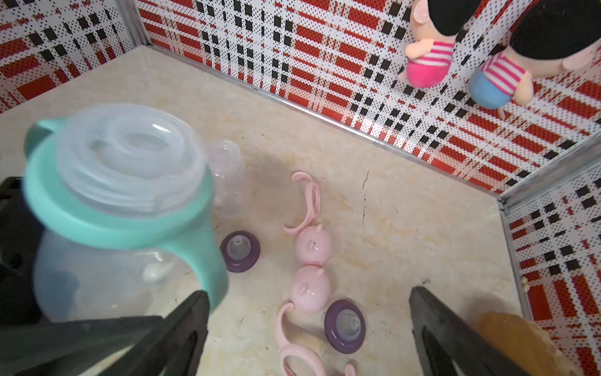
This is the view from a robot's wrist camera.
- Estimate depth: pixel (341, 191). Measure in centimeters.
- 51.6 cm
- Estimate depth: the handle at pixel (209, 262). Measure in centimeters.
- 11.2 cm
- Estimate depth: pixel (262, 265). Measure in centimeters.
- 38.9 cm
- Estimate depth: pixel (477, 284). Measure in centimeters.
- 45.5 cm
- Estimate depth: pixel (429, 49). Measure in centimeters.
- 37.2 cm
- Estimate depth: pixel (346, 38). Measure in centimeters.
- 51.5 cm
